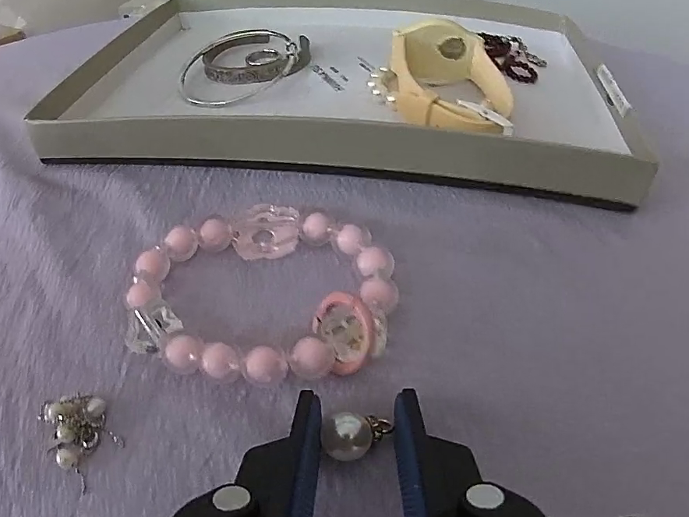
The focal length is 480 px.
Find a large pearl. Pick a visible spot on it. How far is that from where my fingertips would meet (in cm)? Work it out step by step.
Where the fingertips would meet: pixel (362, 417), depth ≈ 12.9 cm
Large pearl: pixel (344, 432), depth ≈ 12.0 cm
Ahead = object depth − fingertip depth = 12.0 − 12.9 = -0.9 cm
Right of the fingertips ≈ -0.5 cm
Down from the fingertips ≈ 0.1 cm
Distance = √(ahead² + right² + down²) = √((-0.9)² + (-0.5)² + 0.1²) = 1.0 cm
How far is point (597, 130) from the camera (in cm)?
22.0
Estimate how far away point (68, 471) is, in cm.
11.4
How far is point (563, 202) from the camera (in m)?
0.19
